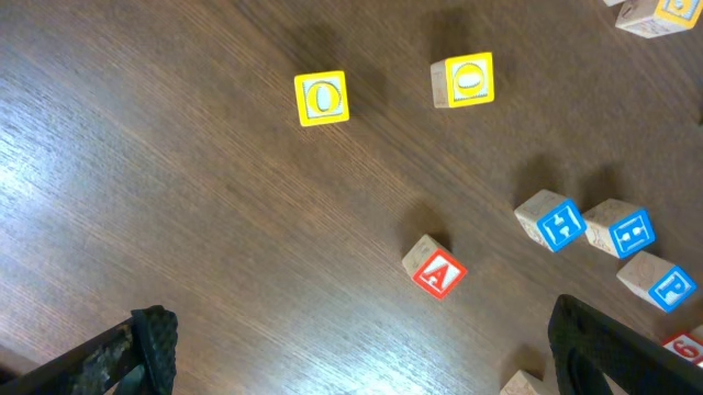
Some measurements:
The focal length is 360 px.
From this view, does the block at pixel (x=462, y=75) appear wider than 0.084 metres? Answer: No.
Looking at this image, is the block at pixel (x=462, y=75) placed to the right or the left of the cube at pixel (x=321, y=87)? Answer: Right.
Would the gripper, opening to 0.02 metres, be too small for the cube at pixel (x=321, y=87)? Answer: Yes.
